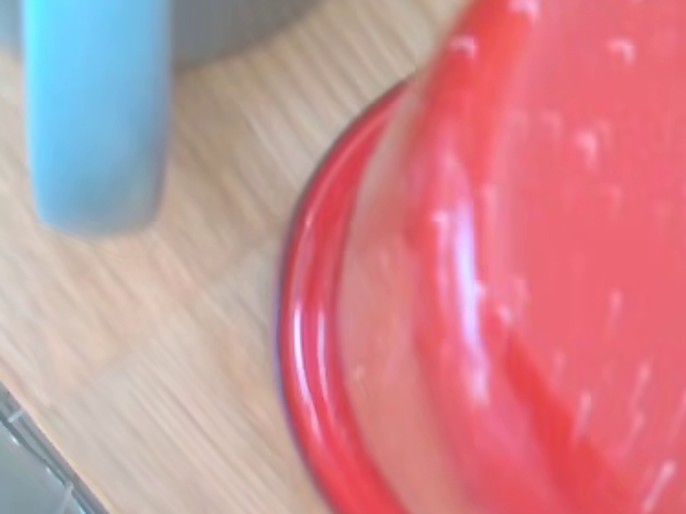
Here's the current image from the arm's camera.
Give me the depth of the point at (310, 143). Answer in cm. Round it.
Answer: About 17 cm.
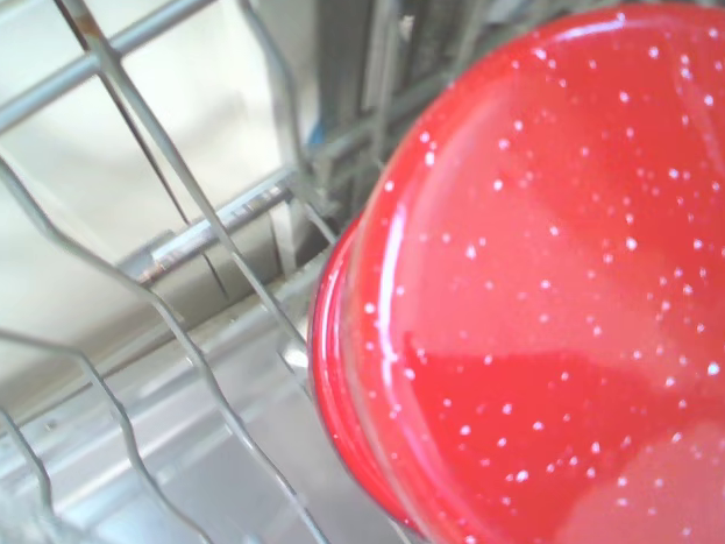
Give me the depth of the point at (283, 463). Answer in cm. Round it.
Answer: About 59 cm.
